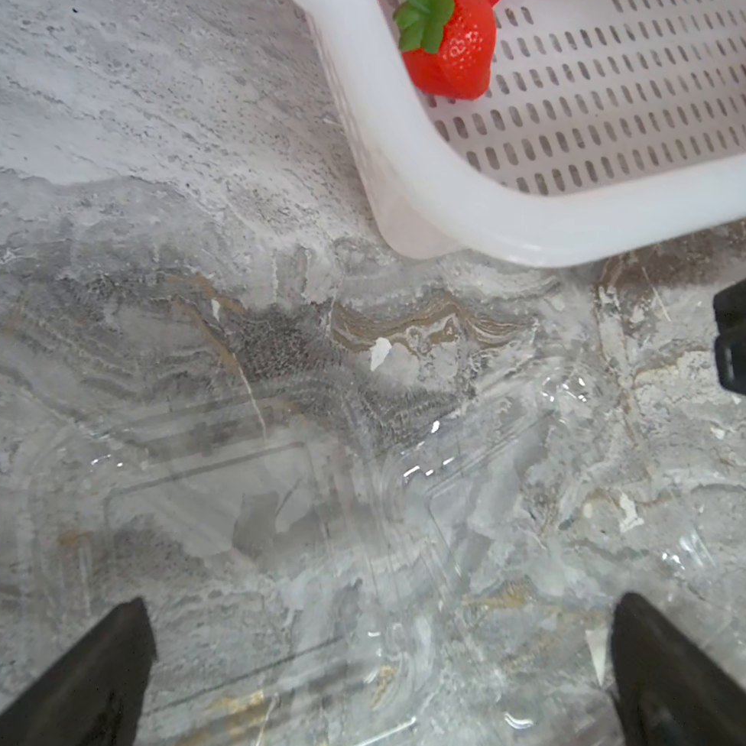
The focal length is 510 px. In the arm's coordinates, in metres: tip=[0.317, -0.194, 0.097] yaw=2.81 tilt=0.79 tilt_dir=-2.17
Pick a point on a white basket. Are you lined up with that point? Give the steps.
White basket: pixel (634, 134)
Spot straight below the gripper: (315, 561)
Offset right in the image: about 0.147 m
Offset up in the image: about 0.176 m
Image right, in the arm's axes = (cos(yaw), sin(yaw)) = (cos(2.81), sin(2.81)) = (-0.946, 0.326)
Image up, in the arm's axes = (-sin(yaw), cos(yaw)) = (-0.326, -0.946)
Move = offset right * image right + offset up * image up = 0.147 * (-0.946, 0.326) + 0.176 * (-0.326, -0.946) = (-0.196, -0.119) m
Target = tip + move = (0.317, -0.194) + (-0.196, -0.119) = (0.121, -0.313) m
Length of the move = sqrt((-0.196)^2 + (-0.119)^2) = 0.229 m
Lined up (within 0.02 m)? 0.229 >= 0.02, so no
